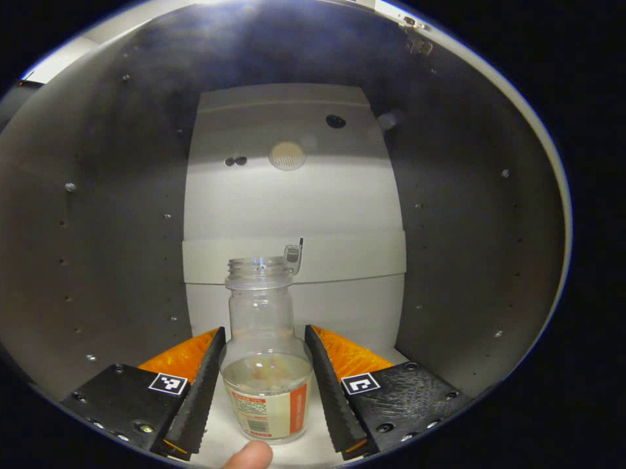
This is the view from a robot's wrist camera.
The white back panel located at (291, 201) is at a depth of 11 in.
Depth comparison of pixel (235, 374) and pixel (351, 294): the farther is pixel (351, 294).
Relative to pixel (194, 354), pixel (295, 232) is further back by 8 in.
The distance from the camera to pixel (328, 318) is 11 in.
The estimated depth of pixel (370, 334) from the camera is 11 in.
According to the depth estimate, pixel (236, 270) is 4 in from the camera.
